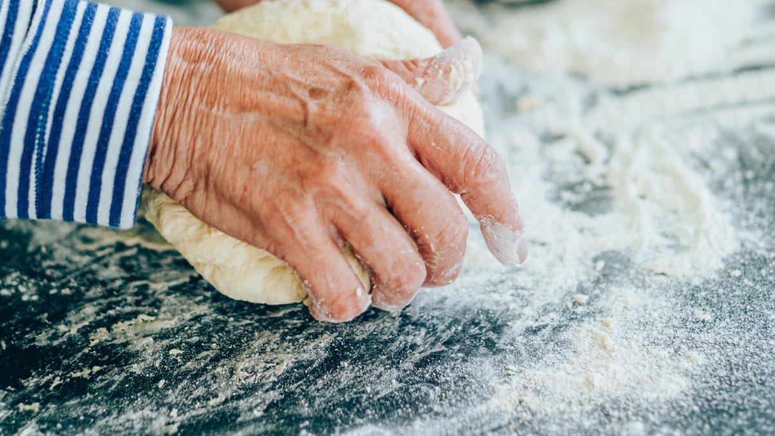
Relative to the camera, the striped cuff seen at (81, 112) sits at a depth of 44 cm.
